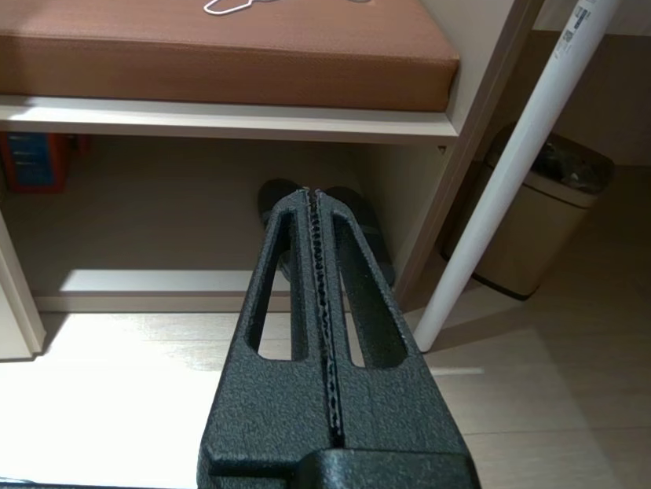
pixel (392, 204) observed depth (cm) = 100
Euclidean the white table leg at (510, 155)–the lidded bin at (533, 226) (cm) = 38
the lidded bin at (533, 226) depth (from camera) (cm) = 102
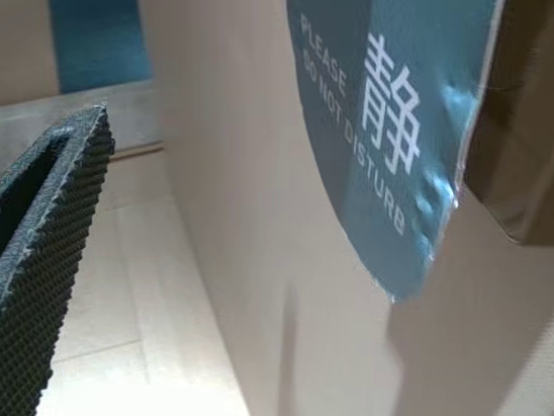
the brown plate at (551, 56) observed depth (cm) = 15
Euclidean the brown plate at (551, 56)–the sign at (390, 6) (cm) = 5
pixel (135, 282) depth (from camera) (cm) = 118
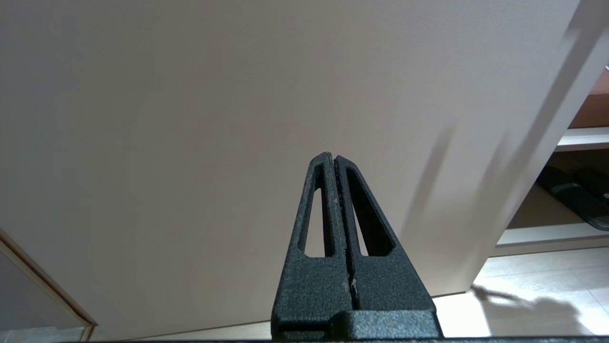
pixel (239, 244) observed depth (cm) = 60
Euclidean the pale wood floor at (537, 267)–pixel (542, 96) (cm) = 68
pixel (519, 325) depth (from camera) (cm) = 80
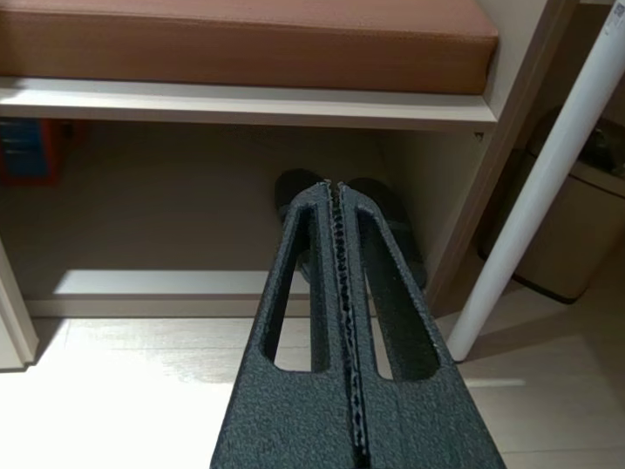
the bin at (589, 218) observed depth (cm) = 98
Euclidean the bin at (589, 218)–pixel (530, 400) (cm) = 32
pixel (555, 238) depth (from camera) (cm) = 103
